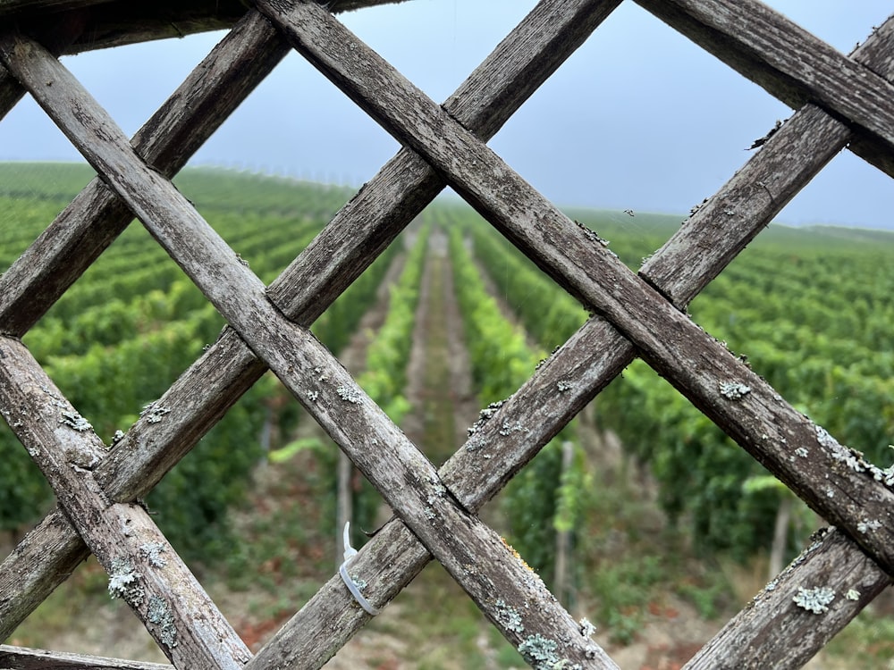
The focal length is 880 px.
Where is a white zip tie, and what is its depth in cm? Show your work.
Location: (347, 577)
Edges: (344, 524), (367, 613)
Size in pixels = √((367 − 344)² + (613 − 524)²) = 92 px
Physical size ≈ 4.8 cm
Distance = focal length × physical size / size in pixels = 880 × 4.8 / 92 = 45.9 cm
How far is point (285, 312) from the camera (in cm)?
46.8
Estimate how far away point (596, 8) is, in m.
0.458
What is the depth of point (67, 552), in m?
0.490
